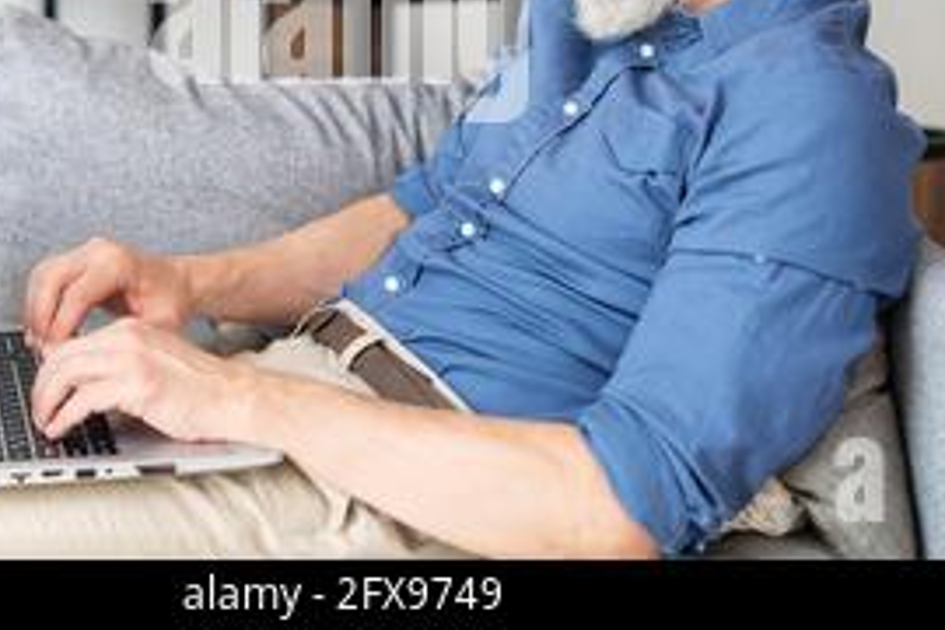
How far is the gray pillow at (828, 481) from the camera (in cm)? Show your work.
Edges: (882, 340), (713, 552)
Physical span ≈ 16.9 cm
Span in the image = √((882 - 713)² + (552 - 340)²) = 271 px
Focal length ≈ 3400 px
Depth = focal length · physical span / span in the image = 3400 · 16.9 / 271 = 212.0 cm
